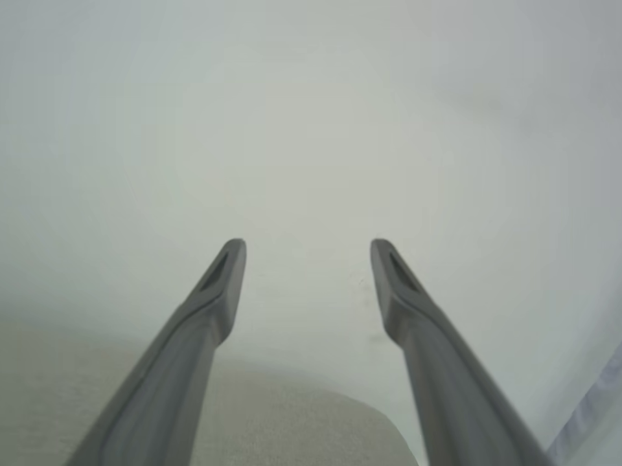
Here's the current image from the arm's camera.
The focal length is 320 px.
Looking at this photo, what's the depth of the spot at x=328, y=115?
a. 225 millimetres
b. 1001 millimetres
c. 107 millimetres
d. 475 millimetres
d. 475 millimetres
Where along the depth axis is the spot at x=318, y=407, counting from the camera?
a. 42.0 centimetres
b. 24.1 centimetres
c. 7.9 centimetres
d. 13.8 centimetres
a. 42.0 centimetres
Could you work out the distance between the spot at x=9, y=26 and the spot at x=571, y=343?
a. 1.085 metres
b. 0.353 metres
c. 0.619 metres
a. 1.085 metres
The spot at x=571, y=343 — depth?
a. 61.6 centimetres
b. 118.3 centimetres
a. 61.6 centimetres
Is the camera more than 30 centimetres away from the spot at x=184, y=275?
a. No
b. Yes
b. Yes
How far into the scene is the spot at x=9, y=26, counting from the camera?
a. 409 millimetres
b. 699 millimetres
a. 409 millimetres
